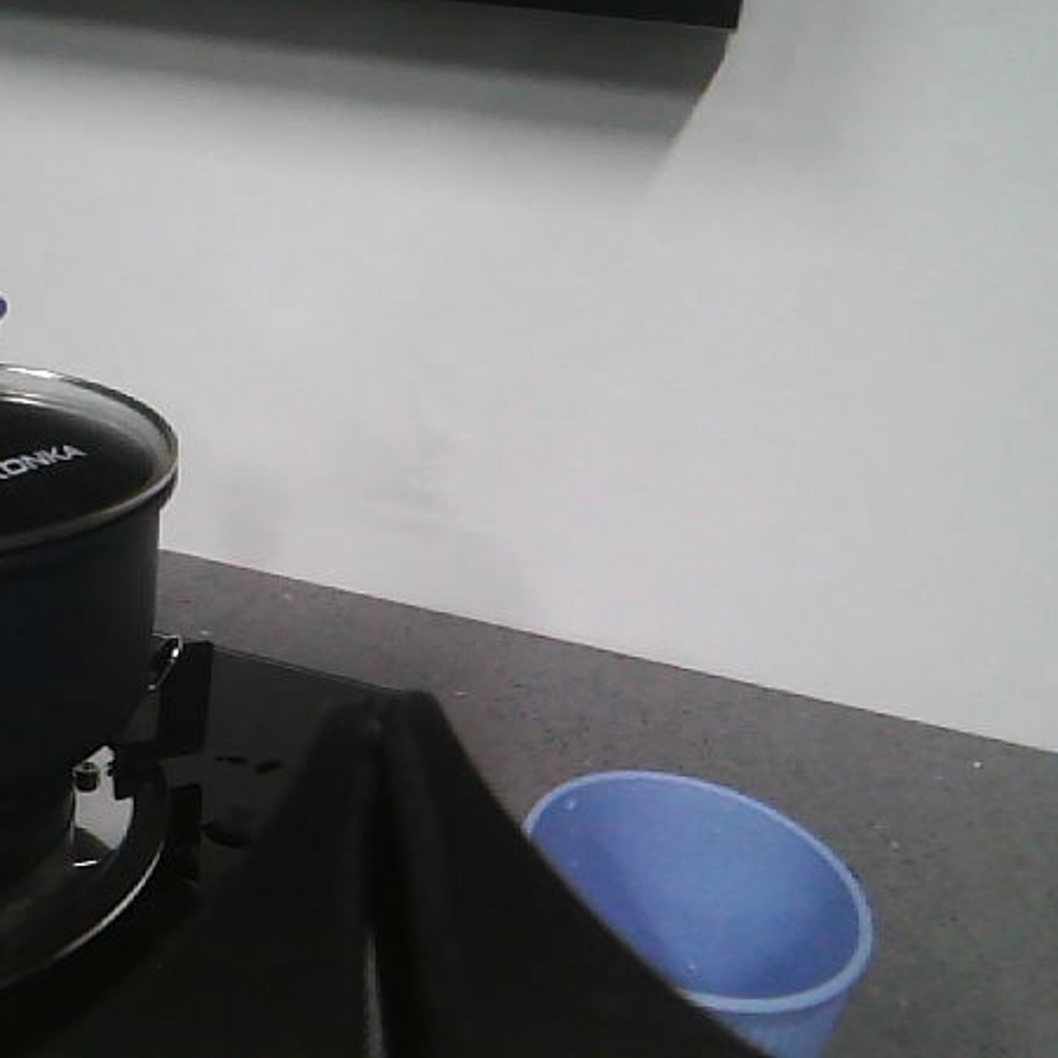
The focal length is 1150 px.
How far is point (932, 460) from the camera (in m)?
0.532
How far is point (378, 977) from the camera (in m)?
0.089
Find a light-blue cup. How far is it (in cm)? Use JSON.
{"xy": [707, 880], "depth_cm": 31.6}
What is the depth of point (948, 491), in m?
0.534
